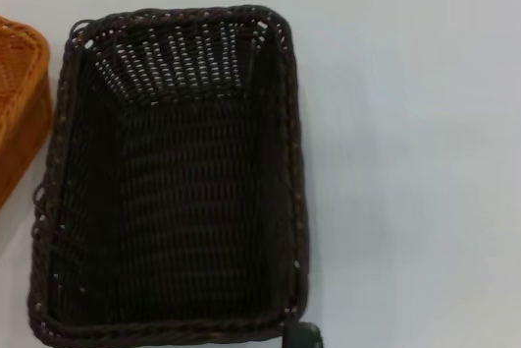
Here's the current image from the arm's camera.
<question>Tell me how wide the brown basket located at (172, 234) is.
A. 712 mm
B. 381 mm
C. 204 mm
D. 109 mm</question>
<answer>C. 204 mm</answer>
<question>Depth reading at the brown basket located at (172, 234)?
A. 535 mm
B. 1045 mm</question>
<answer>A. 535 mm</answer>
